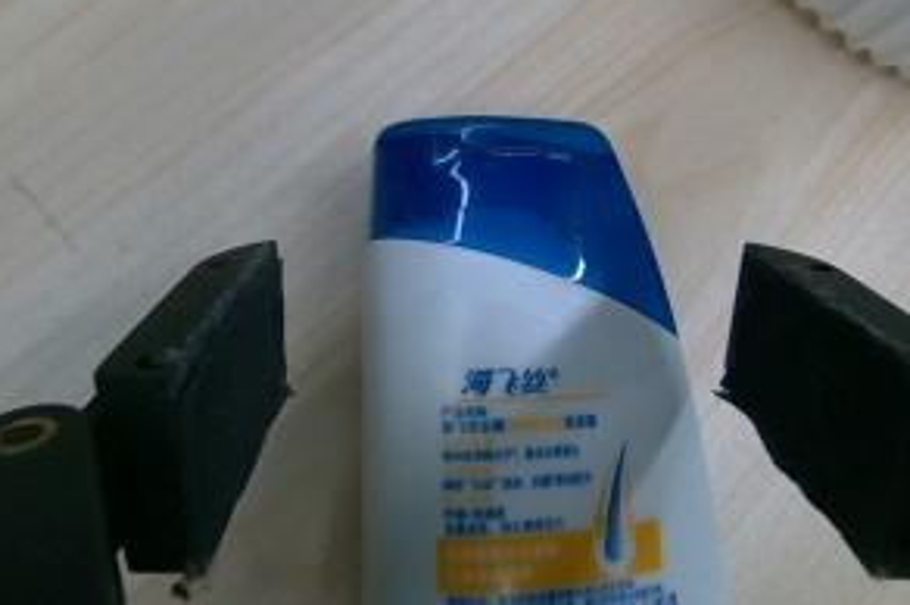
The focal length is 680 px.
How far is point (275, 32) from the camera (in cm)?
14.5
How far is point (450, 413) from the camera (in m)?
0.099
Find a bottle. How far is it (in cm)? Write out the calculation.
Position in the image: (534, 394)
Opposite edges: (366, 364), (684, 364)
Span in pixels = 684 - 366 = 318 px
Actual span: about 5.1 cm
Depth = focal length * actual span / span in pixels = 680 * 5.1 / 318 = 10.9 cm
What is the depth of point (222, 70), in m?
0.142
